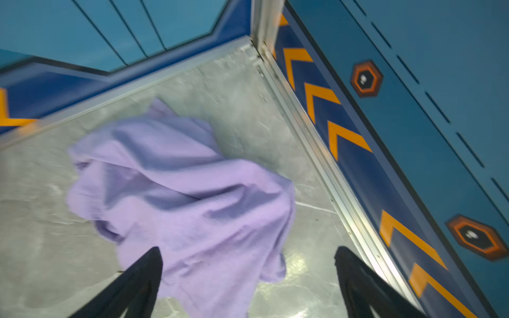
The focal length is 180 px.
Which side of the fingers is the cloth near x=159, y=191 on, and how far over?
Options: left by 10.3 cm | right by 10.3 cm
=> left by 10.3 cm
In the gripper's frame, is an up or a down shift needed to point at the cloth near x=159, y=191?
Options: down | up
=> down
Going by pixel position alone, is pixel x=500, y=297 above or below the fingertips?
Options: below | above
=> below
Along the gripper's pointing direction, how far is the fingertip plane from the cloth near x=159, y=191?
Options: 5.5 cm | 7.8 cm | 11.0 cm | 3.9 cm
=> 11.0 cm
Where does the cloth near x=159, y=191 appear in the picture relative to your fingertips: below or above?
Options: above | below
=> above
